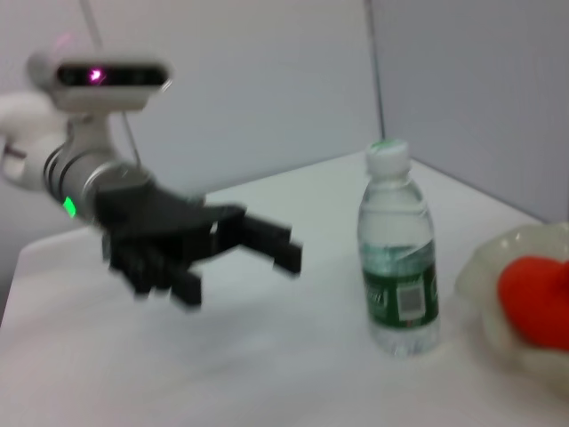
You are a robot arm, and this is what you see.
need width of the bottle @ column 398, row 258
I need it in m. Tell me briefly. The bottle @ column 398, row 258 is roughly 0.058 metres across.
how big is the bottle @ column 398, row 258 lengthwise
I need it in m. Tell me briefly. End to end, the bottle @ column 398, row 258 spans about 0.178 metres.
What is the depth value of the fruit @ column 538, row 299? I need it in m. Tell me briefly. The z-distance from the camera to the fruit @ column 538, row 299 is 0.412 metres.
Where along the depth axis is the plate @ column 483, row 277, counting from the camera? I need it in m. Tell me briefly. The plate @ column 483, row 277 is at a depth of 0.456 metres.
